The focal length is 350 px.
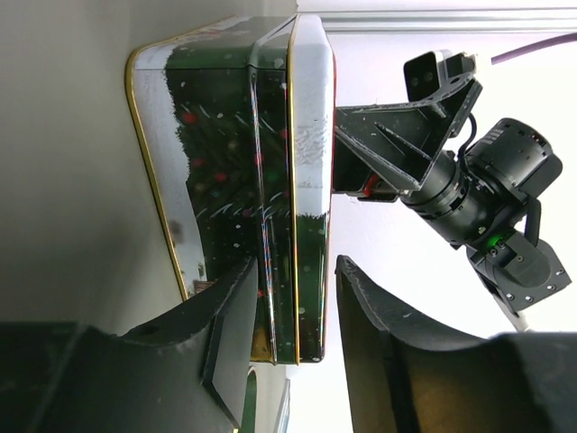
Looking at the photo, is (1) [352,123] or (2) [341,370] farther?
(2) [341,370]

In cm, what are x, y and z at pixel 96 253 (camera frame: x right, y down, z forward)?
(-6.0, 1.1, 10.7)

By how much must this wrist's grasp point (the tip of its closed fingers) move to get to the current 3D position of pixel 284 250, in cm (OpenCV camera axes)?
(-0.5, -0.5, 0.0)

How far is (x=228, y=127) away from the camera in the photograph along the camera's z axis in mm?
124

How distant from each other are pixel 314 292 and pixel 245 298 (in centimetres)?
5.4

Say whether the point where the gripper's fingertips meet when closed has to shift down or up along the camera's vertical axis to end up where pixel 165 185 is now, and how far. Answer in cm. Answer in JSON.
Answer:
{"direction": "up", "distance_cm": 3.2}

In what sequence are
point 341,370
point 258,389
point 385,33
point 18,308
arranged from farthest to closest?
point 341,370
point 385,33
point 258,389
point 18,308

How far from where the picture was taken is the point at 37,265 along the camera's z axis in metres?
0.084

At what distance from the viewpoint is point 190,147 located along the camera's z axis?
0.427 ft

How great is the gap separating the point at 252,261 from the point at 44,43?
90mm

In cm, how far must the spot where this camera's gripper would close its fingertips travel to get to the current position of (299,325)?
4.0

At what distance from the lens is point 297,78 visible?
0.114 meters

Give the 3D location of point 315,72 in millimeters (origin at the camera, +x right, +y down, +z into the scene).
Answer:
(7, -46, 113)

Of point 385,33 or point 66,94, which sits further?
point 385,33

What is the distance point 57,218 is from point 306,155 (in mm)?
79

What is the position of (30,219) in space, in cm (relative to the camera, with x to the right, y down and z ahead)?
(-6.2, 0.1, 8.2)

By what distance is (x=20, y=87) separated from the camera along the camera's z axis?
7.8cm

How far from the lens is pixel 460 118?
0.829 ft

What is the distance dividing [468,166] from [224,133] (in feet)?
0.891

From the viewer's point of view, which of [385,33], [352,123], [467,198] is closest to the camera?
[352,123]

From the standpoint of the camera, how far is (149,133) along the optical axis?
0.417 feet

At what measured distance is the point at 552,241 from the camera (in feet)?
2.155

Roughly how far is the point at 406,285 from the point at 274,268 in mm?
606

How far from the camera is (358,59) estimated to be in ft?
2.209

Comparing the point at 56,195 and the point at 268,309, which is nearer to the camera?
the point at 56,195

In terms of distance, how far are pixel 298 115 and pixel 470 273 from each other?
677 millimetres

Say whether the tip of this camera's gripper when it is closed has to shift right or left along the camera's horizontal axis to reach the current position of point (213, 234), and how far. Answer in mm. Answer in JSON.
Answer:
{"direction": "left", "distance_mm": 35}
